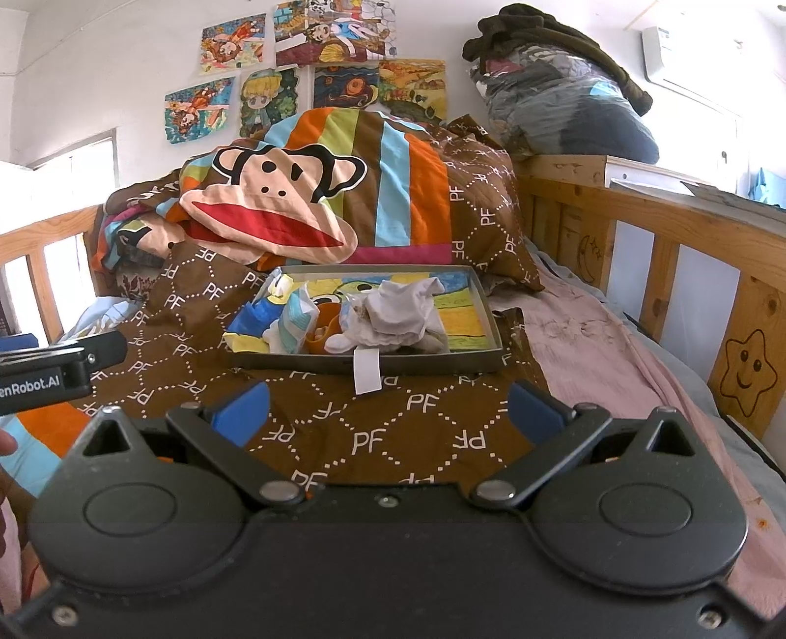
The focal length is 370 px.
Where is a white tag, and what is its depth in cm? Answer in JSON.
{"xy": [366, 374], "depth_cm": 39.2}
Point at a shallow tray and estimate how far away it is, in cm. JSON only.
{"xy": [479, 301], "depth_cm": 59.1}
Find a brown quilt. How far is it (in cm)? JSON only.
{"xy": [343, 423], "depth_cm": 36.6}
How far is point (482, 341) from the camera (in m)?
0.499
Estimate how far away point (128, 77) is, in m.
1.280
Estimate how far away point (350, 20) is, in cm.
121.4
